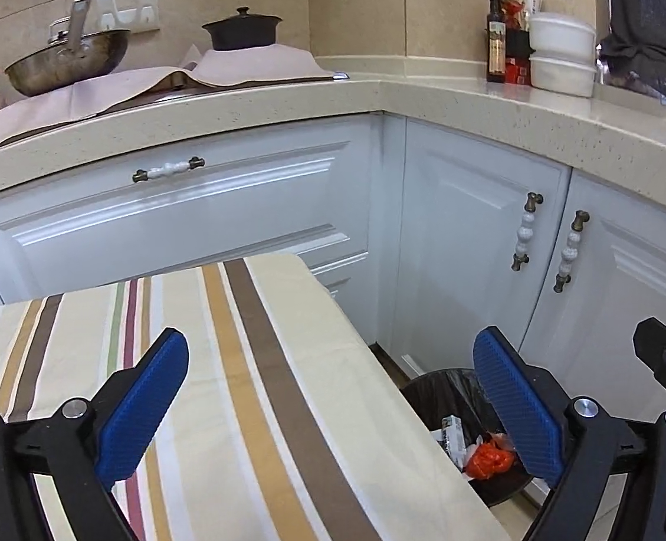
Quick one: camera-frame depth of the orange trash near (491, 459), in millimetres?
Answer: 481 millimetres
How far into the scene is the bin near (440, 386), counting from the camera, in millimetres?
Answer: 601 millimetres
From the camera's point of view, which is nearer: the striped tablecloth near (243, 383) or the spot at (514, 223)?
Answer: The striped tablecloth near (243, 383)
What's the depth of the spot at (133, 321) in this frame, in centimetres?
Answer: 39.2 centimetres
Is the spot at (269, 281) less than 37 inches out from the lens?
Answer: Yes
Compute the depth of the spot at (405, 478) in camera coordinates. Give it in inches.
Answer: 9.4 inches
